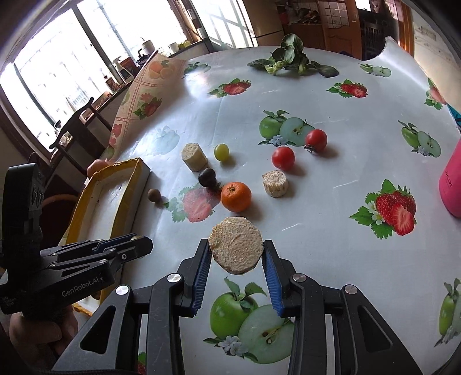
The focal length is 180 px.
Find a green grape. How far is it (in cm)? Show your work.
Position in the image: (221, 150)
Opposite edges: (221, 143), (221, 161)
Span in the image = 161 - 143 = 18 px
Real span: about 2.7 cm
Distance = focal length * real span / span in the image = 180 * 2.7 / 18 = 27.0 cm
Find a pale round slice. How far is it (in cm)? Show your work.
Position in the image: (236, 241)
Opposite edges: (218, 264), (253, 225)
Span in the image = sqrt((253 - 218)^2 + (264 - 225)^2) = 52 px
Real span: about 3.4 cm
Distance = focal length * real span / span in the image = 180 * 3.4 / 52 = 11.8 cm
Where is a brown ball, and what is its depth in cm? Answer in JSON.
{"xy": [154, 196], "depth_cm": 25.6}
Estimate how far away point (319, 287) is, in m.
0.069
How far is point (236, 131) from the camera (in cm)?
28.5
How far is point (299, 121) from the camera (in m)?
0.254
